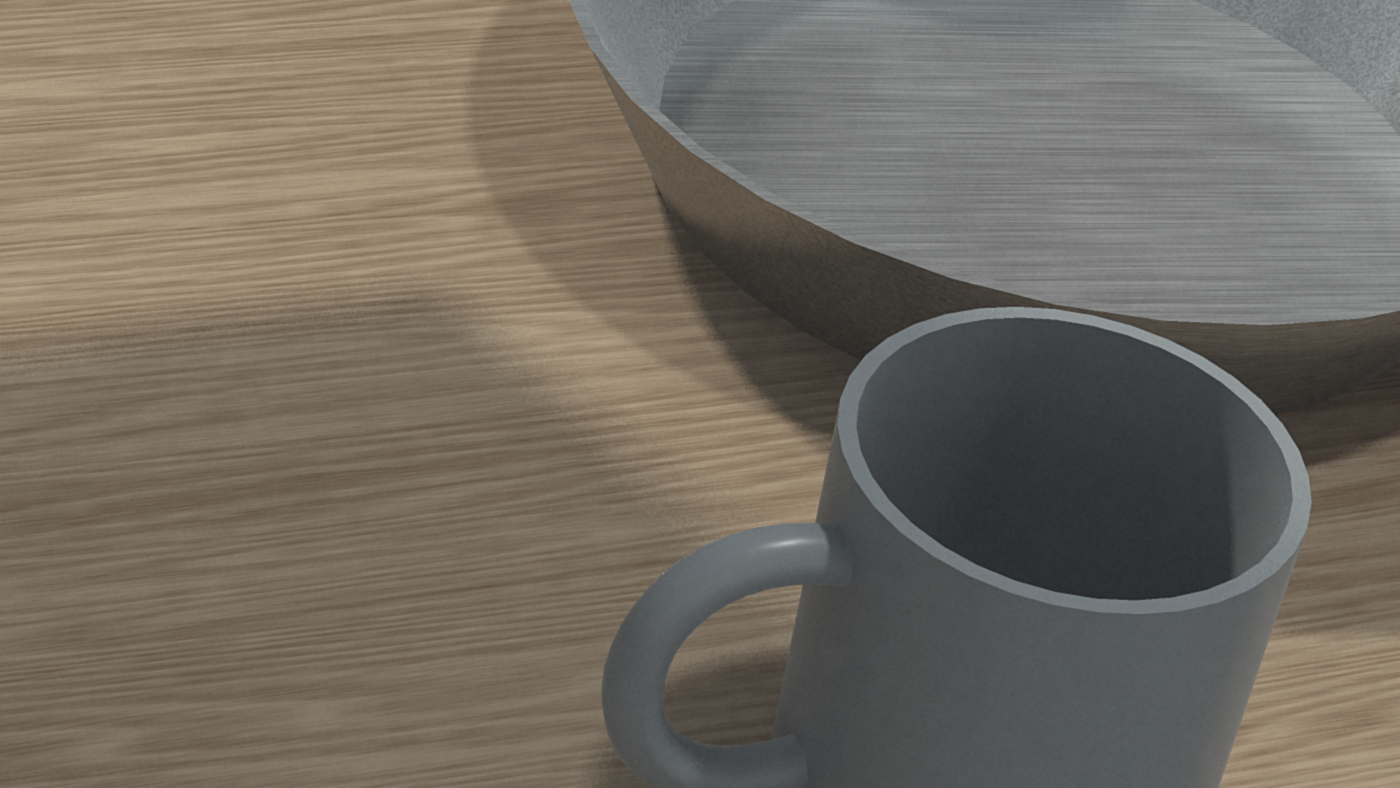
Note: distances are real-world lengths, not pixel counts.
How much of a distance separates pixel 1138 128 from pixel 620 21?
0.129 metres

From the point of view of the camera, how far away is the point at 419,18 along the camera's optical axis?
700 mm

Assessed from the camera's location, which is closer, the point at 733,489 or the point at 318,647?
the point at 318,647

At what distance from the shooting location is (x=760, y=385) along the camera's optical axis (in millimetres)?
603

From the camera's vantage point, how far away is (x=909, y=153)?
673 millimetres

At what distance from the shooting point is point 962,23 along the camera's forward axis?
0.724 metres

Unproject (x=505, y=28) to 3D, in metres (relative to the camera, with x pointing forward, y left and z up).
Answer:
(0.702, 0.047, 0.088)

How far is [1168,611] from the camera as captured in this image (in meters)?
0.435

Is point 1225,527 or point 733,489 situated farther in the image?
point 733,489

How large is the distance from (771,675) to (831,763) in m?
0.060

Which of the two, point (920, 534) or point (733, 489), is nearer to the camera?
point (920, 534)

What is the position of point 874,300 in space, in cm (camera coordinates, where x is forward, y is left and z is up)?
(58.6, -3.5, 1.9)

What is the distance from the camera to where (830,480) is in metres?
0.463

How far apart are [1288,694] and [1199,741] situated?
0.307 ft

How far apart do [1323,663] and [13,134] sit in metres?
0.304

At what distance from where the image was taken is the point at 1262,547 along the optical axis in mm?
476

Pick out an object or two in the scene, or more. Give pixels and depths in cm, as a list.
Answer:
- mug (1023, 497): 51.4 cm

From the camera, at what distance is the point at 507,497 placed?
564 millimetres
